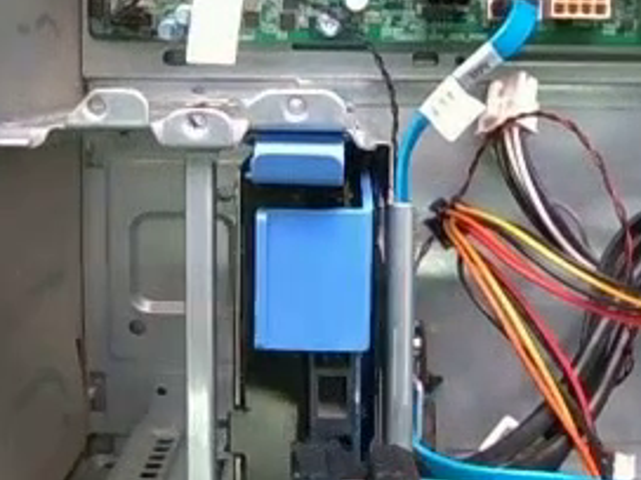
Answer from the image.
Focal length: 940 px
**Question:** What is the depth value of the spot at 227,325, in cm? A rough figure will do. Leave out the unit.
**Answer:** 18

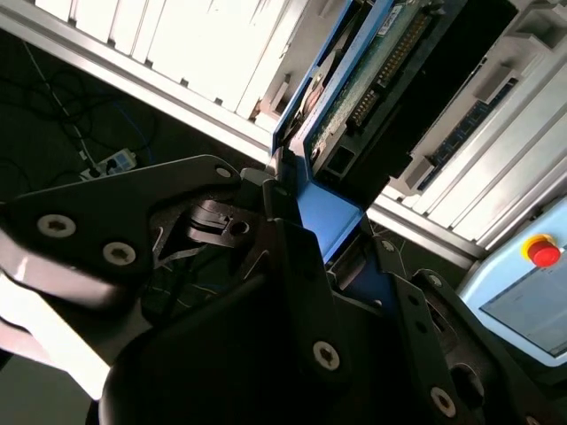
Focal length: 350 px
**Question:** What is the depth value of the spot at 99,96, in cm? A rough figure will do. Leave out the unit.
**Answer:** 119

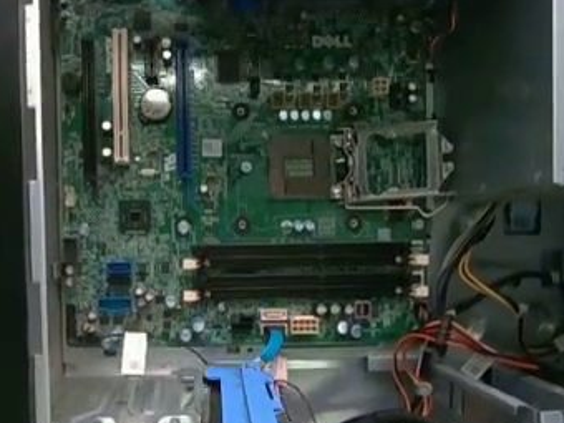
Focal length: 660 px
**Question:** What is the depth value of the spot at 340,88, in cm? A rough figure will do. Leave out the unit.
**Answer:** 45

